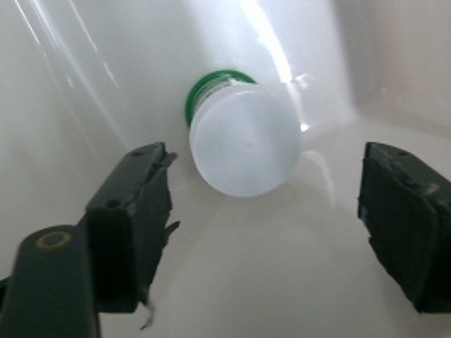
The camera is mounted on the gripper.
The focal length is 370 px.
In this image, is the white-capped bottle near x=245, y=136 narrower than 0.7in?
Answer: no
Where along the depth axis is the white-capped bottle near x=245, y=136, counting from the camera? A rough figure will do.
Answer: approximately 5in
